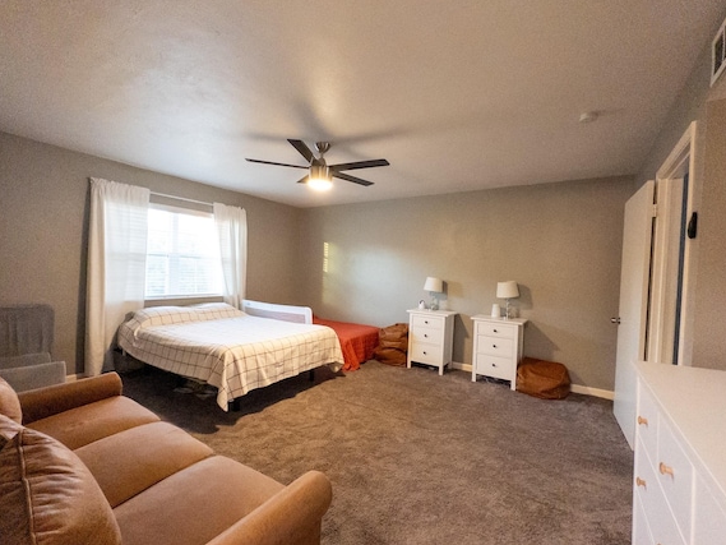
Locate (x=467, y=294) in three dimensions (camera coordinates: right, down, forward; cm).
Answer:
(139, 29, 425)

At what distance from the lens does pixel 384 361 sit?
4.39m

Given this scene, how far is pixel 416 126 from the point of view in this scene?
248cm

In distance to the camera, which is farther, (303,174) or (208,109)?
(303,174)

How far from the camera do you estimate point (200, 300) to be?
4447mm

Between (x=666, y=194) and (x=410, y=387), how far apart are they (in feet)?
8.92

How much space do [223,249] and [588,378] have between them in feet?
15.8

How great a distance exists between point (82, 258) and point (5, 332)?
0.96 meters

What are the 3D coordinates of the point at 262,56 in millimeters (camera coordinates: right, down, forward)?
(-533, -1139, 1739)

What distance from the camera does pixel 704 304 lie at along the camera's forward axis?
1.38 meters

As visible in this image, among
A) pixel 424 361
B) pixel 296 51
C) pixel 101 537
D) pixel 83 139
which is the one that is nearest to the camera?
pixel 101 537

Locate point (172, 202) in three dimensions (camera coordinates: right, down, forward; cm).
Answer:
(-242, -89, 414)

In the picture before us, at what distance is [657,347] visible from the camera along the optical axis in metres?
2.13

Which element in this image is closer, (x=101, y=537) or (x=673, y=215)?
(x=101, y=537)

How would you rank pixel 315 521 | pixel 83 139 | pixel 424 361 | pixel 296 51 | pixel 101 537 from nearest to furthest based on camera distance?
pixel 101 537, pixel 315 521, pixel 296 51, pixel 83 139, pixel 424 361

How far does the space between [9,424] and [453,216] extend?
14.1 ft

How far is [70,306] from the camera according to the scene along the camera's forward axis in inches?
131

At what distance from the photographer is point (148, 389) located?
10.8ft

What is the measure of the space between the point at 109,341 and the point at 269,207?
285 cm

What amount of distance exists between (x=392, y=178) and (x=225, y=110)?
1986 mm

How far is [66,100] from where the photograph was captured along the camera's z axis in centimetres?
229

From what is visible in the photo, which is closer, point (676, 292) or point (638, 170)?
point (676, 292)

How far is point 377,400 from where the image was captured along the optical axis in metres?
3.12
